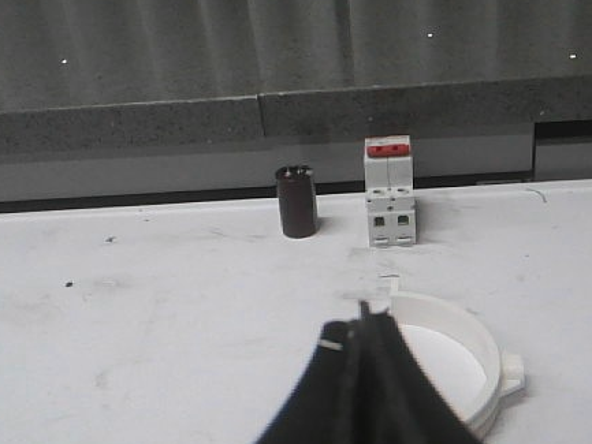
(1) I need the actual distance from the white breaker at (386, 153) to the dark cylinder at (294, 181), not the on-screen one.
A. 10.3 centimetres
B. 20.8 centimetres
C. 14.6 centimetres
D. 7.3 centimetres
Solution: D
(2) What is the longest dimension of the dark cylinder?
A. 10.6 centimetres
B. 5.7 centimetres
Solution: B
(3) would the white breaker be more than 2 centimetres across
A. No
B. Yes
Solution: B
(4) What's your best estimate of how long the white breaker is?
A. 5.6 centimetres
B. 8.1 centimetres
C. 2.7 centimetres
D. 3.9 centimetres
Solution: B
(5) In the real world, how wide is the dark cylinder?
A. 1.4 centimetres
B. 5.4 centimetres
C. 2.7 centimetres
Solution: C
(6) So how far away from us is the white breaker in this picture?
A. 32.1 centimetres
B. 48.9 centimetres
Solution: B
